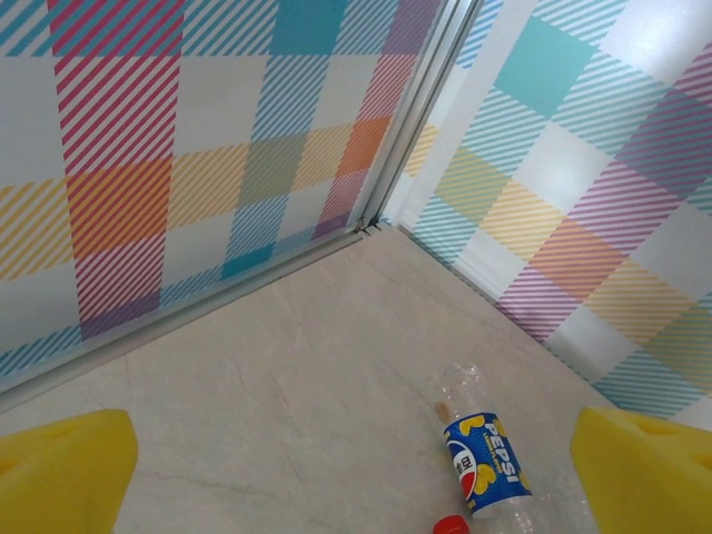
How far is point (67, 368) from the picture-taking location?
0.402 meters

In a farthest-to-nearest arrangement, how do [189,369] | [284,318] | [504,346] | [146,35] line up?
[504,346], [284,318], [189,369], [146,35]

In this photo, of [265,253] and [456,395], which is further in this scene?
[265,253]

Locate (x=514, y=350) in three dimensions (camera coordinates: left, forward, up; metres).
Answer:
(-0.224, 0.591, -0.112)

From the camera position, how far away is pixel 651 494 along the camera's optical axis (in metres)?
0.071

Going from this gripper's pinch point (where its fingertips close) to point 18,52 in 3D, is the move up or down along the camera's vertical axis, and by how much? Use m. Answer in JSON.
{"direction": "up", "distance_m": 0.156}

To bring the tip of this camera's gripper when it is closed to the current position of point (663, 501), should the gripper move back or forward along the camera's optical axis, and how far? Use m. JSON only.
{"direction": "back", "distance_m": 0.025}

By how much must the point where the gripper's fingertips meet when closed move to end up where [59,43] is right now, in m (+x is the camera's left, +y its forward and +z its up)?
(0.171, 0.161, 0.167)

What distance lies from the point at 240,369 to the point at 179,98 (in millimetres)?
252

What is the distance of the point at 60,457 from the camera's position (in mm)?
71

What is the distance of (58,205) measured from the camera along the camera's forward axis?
322mm

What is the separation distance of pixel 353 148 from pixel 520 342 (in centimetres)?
35.5

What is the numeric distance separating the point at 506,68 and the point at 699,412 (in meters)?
0.495

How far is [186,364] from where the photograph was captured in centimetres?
41.6

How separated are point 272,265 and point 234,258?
3.07 inches

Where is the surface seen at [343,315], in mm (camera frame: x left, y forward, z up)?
(8, 533, -57)

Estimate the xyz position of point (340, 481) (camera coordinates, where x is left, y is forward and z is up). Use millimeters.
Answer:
(8, 385, -189)

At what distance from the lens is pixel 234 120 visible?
39.9cm

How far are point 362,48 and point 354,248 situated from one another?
10.56 inches

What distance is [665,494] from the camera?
68mm

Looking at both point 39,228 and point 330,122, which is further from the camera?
point 330,122

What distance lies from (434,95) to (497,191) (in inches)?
6.38

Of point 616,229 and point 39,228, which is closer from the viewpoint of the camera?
point 39,228

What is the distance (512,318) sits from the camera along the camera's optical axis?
25.92 inches

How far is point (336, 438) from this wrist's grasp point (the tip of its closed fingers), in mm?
345

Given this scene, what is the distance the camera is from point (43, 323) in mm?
387

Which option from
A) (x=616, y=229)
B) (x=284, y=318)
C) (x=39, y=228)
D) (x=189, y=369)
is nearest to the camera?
(x=39, y=228)
